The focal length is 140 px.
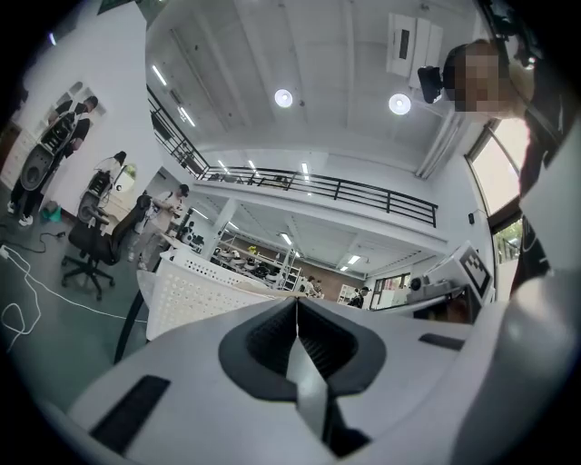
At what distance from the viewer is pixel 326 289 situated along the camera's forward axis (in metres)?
6.175

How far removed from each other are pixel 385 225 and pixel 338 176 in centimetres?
207.2

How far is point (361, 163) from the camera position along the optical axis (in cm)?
379.1

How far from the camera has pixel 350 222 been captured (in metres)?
2.809

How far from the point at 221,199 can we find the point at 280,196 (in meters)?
2.139

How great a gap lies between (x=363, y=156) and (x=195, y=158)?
5824mm

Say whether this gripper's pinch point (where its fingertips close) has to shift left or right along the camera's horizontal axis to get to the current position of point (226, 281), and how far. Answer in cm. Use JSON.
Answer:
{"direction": "left", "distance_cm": 26.4}

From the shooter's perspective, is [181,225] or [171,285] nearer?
[171,285]

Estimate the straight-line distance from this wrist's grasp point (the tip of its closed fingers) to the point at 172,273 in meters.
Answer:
0.273

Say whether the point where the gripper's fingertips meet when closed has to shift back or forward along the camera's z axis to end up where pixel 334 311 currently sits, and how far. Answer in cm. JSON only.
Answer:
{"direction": "back", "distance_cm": 3.1}

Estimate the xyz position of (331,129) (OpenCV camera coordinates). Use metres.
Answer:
(1.380, -3.540, 4.047)

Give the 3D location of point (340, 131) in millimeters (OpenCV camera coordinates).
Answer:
(1675, -3433, 3969)

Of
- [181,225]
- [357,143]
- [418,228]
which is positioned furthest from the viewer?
[181,225]

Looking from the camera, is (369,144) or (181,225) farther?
(181,225)

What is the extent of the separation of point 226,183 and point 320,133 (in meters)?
3.537

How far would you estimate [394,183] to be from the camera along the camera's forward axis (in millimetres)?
3361

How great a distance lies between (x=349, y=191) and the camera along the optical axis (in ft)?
10.860

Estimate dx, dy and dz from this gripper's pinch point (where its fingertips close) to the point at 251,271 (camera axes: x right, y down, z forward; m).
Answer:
(-0.900, 0.843, 2.798)

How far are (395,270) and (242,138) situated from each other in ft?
25.682

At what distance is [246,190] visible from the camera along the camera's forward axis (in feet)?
11.714

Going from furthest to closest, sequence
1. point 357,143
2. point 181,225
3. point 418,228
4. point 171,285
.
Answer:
1. point 181,225
2. point 357,143
3. point 418,228
4. point 171,285

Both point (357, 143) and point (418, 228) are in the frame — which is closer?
point (418, 228)

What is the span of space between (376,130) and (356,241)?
3724mm

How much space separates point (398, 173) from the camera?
3392 millimetres

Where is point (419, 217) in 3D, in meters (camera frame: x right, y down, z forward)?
(3.152, -0.328, 2.657)

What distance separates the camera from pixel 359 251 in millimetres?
4526

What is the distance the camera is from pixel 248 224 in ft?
18.144
